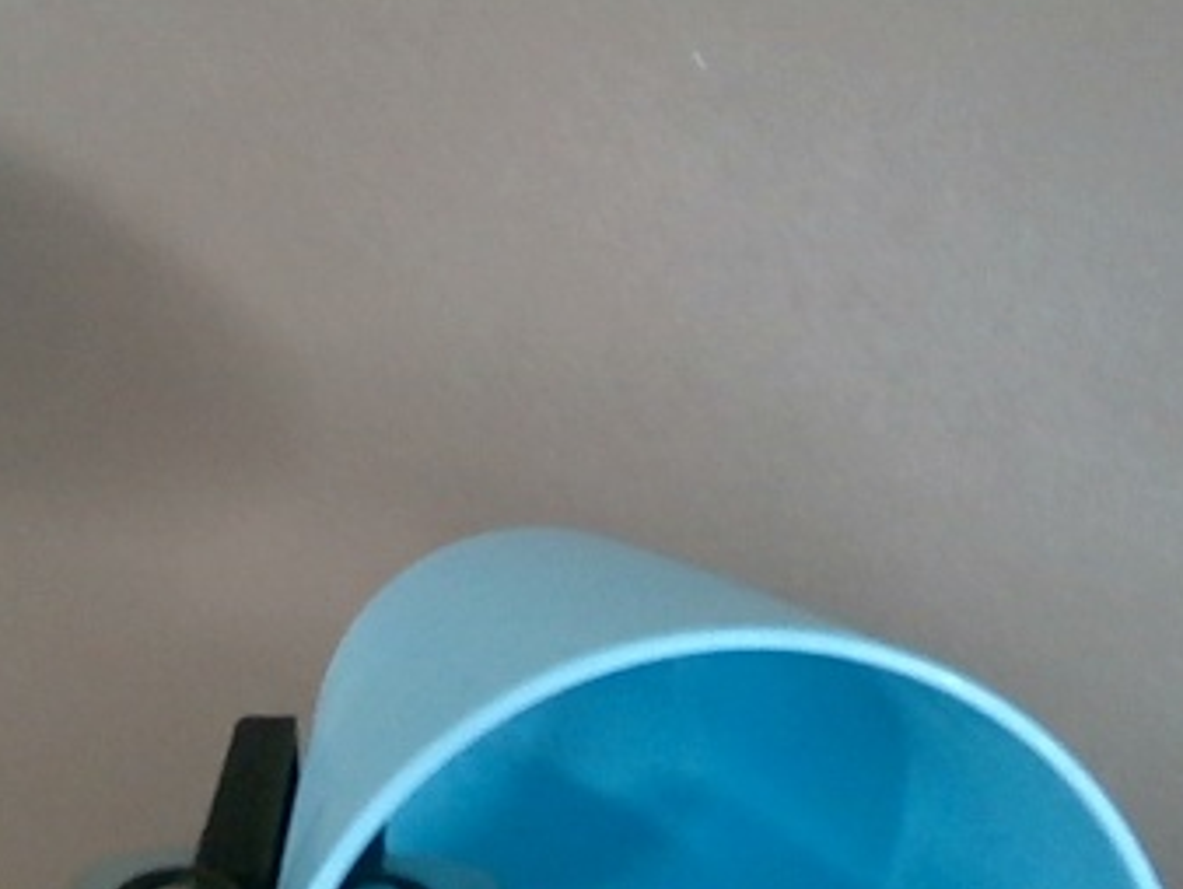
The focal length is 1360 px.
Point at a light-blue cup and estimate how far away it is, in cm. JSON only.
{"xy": [929, 831], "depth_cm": 15.3}
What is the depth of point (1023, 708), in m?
0.347
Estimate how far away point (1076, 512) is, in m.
0.336
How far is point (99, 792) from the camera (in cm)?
32.1
